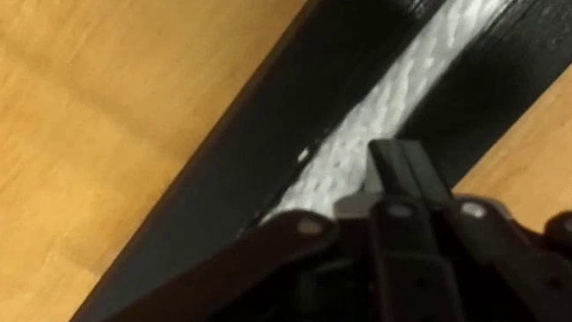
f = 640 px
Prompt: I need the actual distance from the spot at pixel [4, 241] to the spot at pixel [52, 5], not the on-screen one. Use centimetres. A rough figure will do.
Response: 10 cm.

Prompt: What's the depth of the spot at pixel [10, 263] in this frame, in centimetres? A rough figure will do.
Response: 27 cm.

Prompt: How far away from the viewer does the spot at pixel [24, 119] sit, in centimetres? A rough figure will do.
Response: 24 cm.

